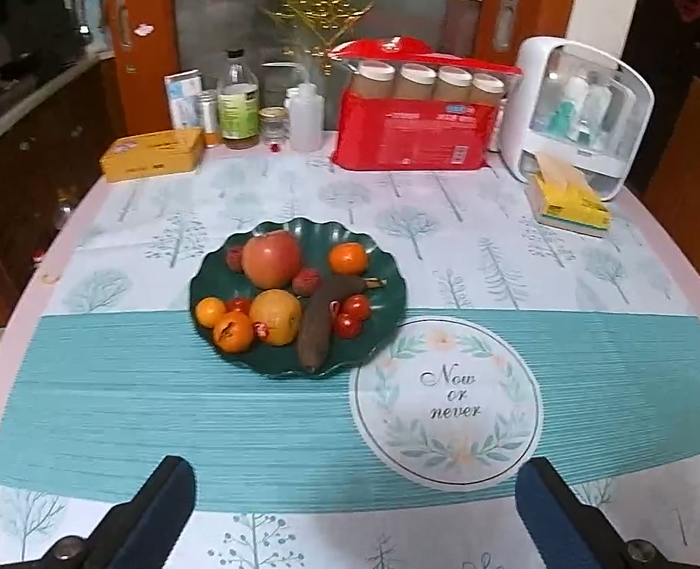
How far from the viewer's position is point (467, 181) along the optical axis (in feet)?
2.369

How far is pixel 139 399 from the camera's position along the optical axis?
1.204ft

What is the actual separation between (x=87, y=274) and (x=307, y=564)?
46.3 centimetres

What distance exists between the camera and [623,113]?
0.620m

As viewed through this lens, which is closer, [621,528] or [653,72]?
[621,528]

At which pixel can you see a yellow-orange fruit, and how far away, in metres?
(277, 315), 0.396 metres

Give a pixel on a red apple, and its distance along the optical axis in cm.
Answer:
(272,258), 44.9 cm

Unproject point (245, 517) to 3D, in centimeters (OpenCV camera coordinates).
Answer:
(-8.8, 18.9, 29.6)

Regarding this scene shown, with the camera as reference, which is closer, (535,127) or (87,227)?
(87,227)

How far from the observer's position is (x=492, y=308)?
492 millimetres

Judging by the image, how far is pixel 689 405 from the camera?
399 mm

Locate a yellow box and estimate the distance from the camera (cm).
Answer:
[154,154], 66.1 cm

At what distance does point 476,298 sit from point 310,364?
238 millimetres

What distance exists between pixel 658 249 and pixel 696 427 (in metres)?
0.406

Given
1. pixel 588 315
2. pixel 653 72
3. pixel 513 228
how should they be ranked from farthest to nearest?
pixel 653 72
pixel 513 228
pixel 588 315

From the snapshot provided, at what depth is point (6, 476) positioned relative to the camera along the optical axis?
28.2 cm

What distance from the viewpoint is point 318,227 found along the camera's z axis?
21.25 inches

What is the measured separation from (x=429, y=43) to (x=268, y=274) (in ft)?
2.157

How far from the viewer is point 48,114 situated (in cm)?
134.7

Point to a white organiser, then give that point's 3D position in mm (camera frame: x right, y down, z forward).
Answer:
[584,119], at (456, -344, 687)

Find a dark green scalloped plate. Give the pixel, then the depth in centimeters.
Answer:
(387,302), 46.3 centimeters

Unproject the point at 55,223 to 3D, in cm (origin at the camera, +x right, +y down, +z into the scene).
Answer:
(-128.2, -31.8, 148.8)

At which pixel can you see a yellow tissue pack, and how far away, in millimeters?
(567, 197), 617 millimeters
